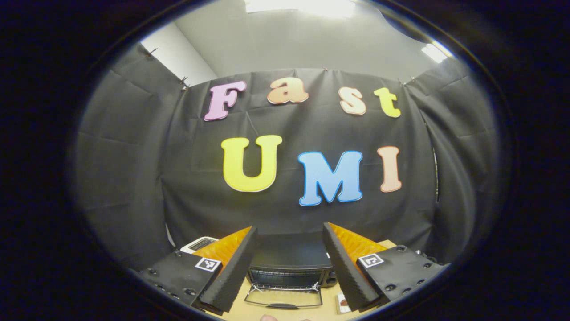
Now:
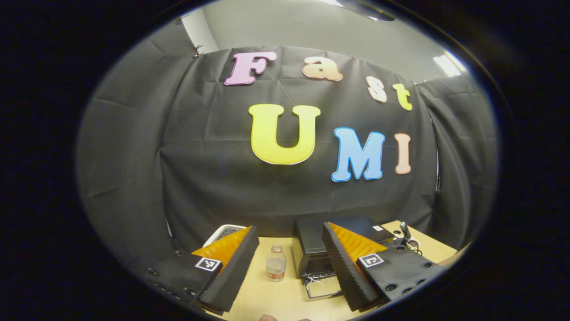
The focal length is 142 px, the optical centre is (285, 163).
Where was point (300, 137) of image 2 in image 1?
[262, 167]
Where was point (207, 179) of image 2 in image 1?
[195, 202]
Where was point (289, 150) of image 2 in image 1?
[254, 179]
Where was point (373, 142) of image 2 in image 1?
[347, 163]
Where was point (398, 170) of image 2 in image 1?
[383, 188]
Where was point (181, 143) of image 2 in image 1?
[175, 172]
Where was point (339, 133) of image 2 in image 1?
[303, 158]
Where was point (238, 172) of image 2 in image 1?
[216, 197]
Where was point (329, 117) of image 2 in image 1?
[294, 142]
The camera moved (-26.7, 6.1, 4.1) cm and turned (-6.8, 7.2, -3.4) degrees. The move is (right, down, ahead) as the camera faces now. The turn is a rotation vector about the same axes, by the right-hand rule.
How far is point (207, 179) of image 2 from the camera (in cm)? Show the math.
Same point in image 1: (195, 202)
Lens distortion: too large to triangulate
Depth by eye ≈ 64.0 cm
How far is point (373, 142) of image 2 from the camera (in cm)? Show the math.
Same point in image 1: (347, 163)
Lens distortion: too large to triangulate
Depth by eye ≈ 70.6 cm
